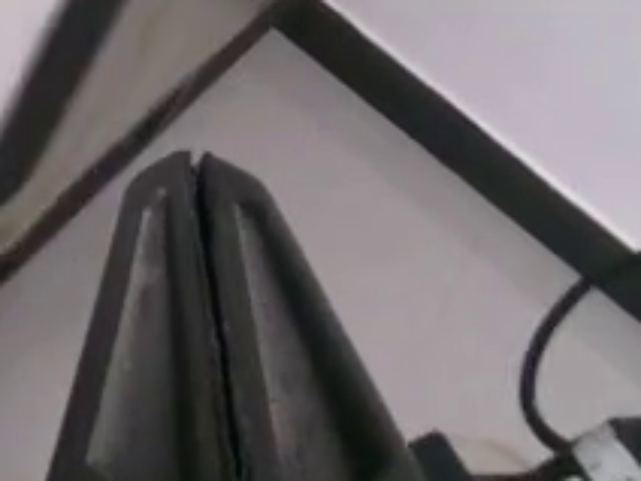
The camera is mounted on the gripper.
**depth from camera for point (430,104)**
1.26 m

**Estimate the distance between the camera and point (612,161).**
1.23 m

**Can you tell if point (346,62) is more than 3 m away from the camera?**
no

**How distant is point (612,161) from point (491,249)?**
0.17 m

**I want to know how far point (491,249) is from the camera.**
1.29 m

**Need depth of point (442,155) from the camera.**
1.30 m

